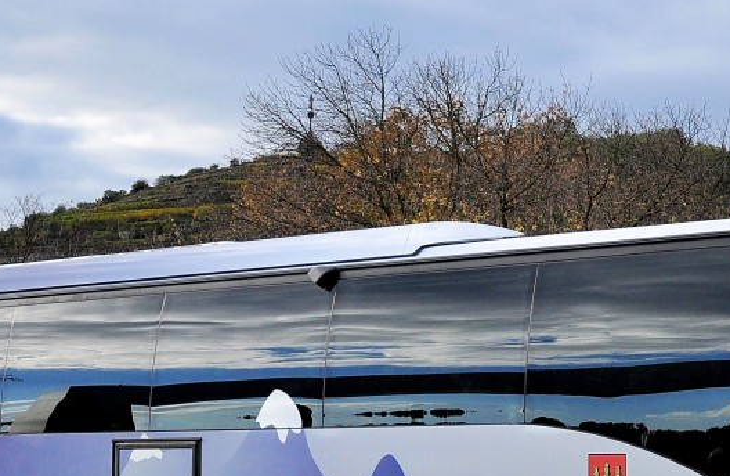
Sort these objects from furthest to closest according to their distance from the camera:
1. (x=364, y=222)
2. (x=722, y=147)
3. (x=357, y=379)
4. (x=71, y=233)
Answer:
(x=71, y=233), (x=722, y=147), (x=364, y=222), (x=357, y=379)

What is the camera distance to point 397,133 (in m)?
38.3

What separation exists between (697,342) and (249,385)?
3680 millimetres

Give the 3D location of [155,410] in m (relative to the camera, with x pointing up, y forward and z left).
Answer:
(-1.30, 12.63, 1.58)

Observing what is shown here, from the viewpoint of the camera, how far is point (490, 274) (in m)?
11.0

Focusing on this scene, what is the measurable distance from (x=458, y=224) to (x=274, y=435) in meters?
1.99

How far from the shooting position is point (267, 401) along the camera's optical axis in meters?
12.0

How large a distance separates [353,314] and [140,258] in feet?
7.83

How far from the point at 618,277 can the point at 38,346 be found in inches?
211

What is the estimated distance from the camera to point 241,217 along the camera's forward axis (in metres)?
38.3

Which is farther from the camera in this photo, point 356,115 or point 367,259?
point 356,115

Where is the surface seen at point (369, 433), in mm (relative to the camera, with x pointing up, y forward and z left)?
(-1330, 11304, -32)

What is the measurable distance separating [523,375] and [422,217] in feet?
83.1

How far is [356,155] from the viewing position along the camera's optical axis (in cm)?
3770

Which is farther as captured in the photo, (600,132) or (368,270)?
(600,132)

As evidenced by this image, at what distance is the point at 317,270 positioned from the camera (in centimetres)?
1192

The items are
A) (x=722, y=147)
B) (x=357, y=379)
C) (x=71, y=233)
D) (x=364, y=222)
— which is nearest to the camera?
(x=357, y=379)

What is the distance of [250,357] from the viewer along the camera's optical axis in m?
12.1

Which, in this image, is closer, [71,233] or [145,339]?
[145,339]

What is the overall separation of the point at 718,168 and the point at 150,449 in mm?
33916

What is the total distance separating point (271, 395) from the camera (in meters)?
12.0

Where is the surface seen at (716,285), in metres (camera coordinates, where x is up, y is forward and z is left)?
(-0.28, 9.82, -2.09)

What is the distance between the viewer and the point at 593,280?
1041cm
